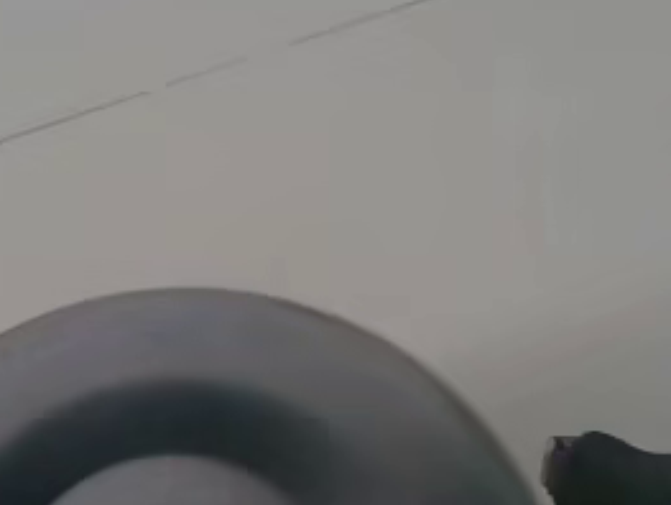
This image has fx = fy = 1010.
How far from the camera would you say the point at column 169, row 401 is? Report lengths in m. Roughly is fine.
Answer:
0.07 m
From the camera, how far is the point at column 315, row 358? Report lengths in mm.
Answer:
68 mm
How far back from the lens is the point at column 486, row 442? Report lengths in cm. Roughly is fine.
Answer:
7 cm
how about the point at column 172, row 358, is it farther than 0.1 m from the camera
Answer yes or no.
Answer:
no
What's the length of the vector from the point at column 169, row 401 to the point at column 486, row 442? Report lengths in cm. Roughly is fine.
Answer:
2 cm
